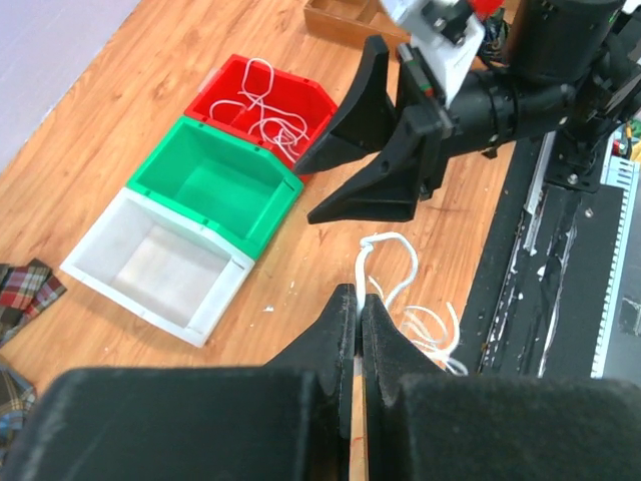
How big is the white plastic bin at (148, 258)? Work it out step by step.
Physical size ≈ 18.7 cm
Opposite edges: (93, 225), (228, 304)
Size in pixels = √((228 - 93)² + (304 - 225)²) = 156 px
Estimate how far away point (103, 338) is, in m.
0.538
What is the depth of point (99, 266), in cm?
53.3
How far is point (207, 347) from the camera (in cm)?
52.7
